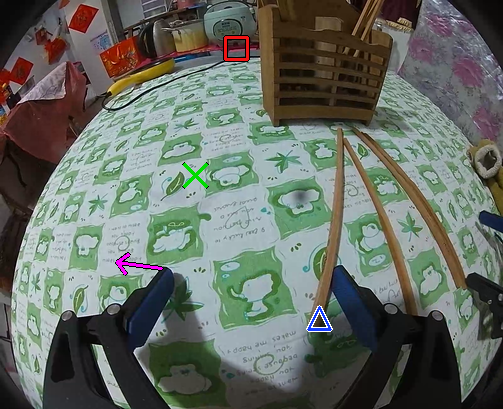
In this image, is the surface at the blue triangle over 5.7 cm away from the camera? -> yes
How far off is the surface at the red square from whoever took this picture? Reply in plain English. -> The photo places the surface at the red square at a depth of 57.8 cm.
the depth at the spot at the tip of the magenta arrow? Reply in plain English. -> The spot at the tip of the magenta arrow sits 11.6 cm from the camera.
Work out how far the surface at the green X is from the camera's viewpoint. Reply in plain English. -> In camera coordinates, the surface at the green X has a depth of 15.9 cm.
